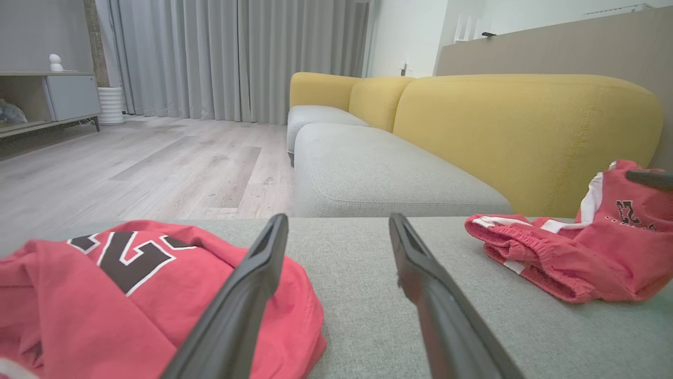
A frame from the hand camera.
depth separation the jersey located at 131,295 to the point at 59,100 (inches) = 61.7
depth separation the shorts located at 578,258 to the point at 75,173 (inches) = 43.0
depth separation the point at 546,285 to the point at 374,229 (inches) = 4.3
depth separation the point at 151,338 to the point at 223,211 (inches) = 38.9
